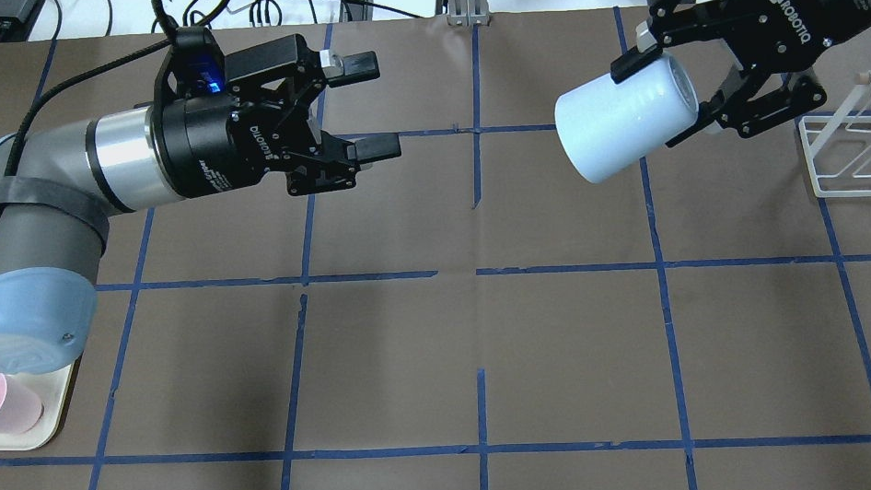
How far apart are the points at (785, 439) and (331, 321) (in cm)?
58.7
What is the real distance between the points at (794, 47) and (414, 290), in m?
0.561
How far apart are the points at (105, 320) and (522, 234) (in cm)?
58.7
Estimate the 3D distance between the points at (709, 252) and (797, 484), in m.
0.308
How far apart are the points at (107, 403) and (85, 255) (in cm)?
46.0
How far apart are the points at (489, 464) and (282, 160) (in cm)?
44.8
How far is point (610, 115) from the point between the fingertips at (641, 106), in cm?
3.9
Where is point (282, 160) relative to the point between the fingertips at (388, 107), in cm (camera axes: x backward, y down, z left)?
-0.1, 4.2, 8.4
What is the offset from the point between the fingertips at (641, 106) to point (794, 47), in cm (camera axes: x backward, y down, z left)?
5.5, -2.3, -8.4
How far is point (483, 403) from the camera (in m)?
0.805
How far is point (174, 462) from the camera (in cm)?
79.9
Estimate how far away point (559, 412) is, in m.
0.798
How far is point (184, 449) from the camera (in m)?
0.802
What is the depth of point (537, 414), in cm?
79.8
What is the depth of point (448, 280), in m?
0.881
